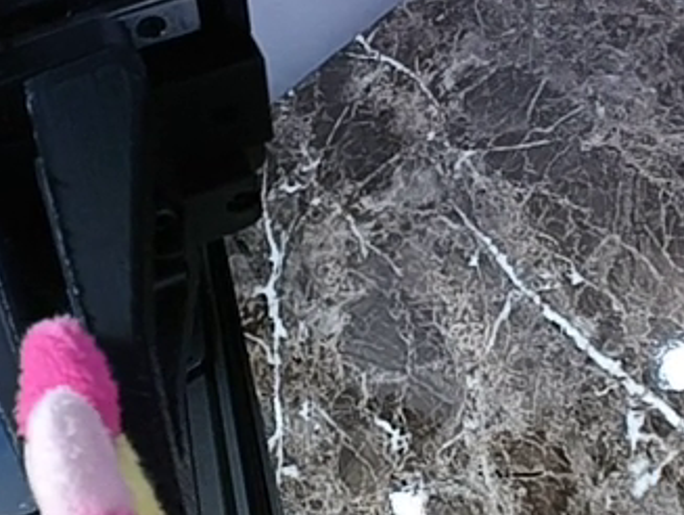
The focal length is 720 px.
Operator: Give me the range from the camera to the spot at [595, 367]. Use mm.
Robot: Somewhere near 358 millimeters.
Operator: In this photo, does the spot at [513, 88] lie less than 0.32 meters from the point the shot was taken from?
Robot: no
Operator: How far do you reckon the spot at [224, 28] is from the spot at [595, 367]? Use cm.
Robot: Estimated: 29 centimeters.
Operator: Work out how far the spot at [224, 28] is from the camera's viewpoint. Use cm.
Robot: The camera is 14 centimeters from the spot at [224, 28].
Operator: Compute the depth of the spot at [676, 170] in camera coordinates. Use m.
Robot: Around 0.39 meters.
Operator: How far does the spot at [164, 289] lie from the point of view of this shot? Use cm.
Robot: Somewhere near 14 centimeters.
